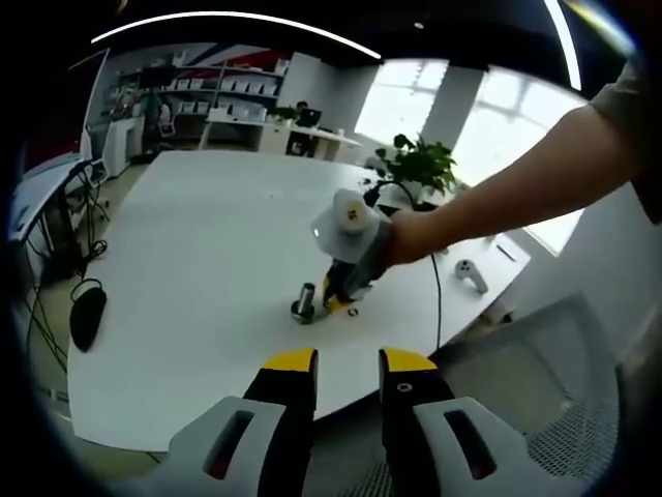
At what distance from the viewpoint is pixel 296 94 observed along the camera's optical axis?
4.250 meters

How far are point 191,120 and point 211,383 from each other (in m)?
5.623

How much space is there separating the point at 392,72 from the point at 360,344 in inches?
185.32

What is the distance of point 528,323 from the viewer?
0.888ft

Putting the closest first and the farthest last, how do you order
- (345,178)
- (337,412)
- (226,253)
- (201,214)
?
(337,412) < (226,253) < (201,214) < (345,178)

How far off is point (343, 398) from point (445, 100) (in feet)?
11.594

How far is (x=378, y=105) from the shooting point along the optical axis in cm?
358.2

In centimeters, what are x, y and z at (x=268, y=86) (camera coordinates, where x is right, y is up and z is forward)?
(-182.3, 392.5, 383.8)

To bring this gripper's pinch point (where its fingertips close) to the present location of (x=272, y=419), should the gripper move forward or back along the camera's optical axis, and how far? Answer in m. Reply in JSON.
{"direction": "back", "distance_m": 0.074}

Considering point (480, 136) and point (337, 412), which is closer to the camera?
point (337, 412)

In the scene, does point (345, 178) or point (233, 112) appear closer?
point (345, 178)

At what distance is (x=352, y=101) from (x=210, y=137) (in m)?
3.329

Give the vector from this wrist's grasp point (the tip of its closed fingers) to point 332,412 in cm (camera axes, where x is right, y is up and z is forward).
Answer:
(-1.4, -14.7, 9.5)

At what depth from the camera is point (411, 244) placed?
0.252m

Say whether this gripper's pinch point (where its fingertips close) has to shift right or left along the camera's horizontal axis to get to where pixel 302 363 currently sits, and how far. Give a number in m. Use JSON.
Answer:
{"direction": "left", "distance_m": 0.017}

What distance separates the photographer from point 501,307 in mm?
1998

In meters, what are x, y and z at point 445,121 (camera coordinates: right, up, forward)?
(1.410, 1.857, 2.470)

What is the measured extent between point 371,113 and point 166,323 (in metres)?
4.619

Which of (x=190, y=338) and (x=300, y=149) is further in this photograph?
(x=300, y=149)

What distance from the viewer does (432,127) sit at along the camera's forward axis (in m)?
2.650

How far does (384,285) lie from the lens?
463 mm

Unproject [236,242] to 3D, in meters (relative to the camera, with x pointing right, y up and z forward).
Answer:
(-0.227, 0.021, 0.416)

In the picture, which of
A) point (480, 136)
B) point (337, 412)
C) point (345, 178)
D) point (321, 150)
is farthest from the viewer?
point (321, 150)

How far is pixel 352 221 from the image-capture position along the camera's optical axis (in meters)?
0.210

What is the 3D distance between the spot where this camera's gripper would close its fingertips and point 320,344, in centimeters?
19.6

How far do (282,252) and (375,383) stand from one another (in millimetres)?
308

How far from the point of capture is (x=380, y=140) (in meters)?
3.663
